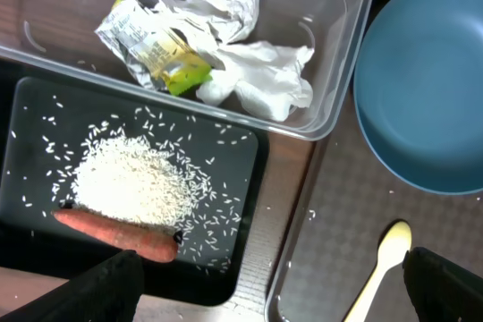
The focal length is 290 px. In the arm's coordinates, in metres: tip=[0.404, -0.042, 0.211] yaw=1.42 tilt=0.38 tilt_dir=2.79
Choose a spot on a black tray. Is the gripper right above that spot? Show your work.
Black tray: at (250, 179)
Where the gripper would land: (254, 176)
Offset right in the image ≈ -0.003 m
Offset up in the image ≈ -0.003 m
Image right, in the arm's axes = (cos(yaw), sin(yaw)) = (cos(1.42), sin(1.42)) = (0.150, 0.989)
Image up, in the arm's axes = (-sin(yaw), cos(yaw)) = (-0.989, 0.150)
Move = offset right * image right + offset up * image up = -0.003 * (0.150, 0.989) + (-0.003) * (-0.989, 0.150) = (0.003, -0.003) m
Target = tip + move = (0.404, -0.042) + (0.003, -0.003) = (0.407, -0.045) m
Length of the move = sqrt(0.003^2 + (-0.003)^2) = 0.004 m
Lined up (within 0.02 m)? 0.004 < 0.02, so yes
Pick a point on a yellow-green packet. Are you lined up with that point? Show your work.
Yellow-green packet: at (176, 66)
Where the gripper would land: (254, 176)
Offset right in the image ≈ -0.072 m
Offset up in the image ≈ 0.105 m
Image right, in the arm's axes = (cos(yaw), sin(yaw)) = (cos(1.42), sin(1.42)) = (0.150, 0.989)
Image up, in the arm's axes = (-sin(yaw), cos(yaw)) = (-0.989, 0.150)
Move = offset right * image right + offset up * image up = -0.072 * (0.150, 0.989) + 0.105 * (-0.989, 0.150) = (-0.115, -0.055) m
Target = tip + move = (0.404, -0.042) + (-0.115, -0.055) = (0.289, -0.097) m
Length of the move = sqrt((-0.115)^2 + (-0.055)^2) = 0.127 m
Lined up (within 0.02 m)? 0.127 >= 0.02, so no
